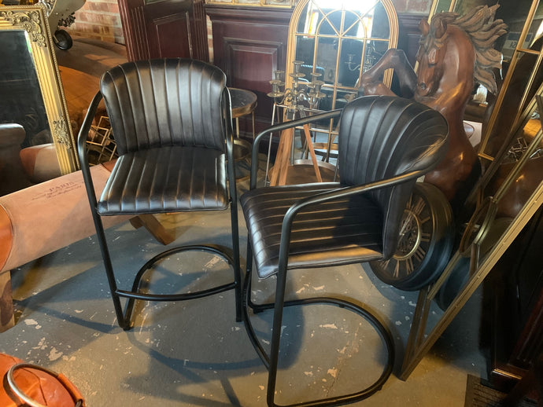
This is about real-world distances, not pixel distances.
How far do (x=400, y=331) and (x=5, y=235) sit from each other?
1.56m

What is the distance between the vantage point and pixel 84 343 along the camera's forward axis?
1462 millimetres

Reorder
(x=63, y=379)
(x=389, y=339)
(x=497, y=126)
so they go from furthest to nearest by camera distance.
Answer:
(x=497, y=126), (x=389, y=339), (x=63, y=379)

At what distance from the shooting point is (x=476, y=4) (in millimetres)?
1712

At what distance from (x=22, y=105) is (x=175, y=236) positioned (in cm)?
90

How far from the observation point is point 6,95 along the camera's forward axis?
1656 mm

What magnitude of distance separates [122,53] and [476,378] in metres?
2.82

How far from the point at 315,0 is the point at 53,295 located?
6.11 ft

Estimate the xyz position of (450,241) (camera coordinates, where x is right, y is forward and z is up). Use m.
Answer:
(0.67, 1.48, -0.14)

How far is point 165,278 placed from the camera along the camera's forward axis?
1774 millimetres

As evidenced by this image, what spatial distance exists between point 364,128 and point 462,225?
0.79 metres

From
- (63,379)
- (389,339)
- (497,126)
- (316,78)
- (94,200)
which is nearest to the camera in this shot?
(63,379)

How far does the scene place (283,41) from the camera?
245 centimetres

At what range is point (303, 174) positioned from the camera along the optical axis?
224 cm

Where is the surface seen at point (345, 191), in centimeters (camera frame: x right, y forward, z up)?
(17, 92, 3)

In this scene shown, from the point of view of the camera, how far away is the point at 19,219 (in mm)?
1521

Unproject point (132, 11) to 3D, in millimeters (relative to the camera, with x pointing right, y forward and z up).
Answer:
(-700, 1974, 969)

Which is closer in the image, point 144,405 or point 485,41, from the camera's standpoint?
point 144,405

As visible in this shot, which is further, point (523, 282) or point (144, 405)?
point (523, 282)

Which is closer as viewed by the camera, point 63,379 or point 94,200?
point 63,379

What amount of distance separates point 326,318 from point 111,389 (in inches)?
32.4

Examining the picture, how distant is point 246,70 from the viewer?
2.66 metres

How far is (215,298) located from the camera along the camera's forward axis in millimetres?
1670
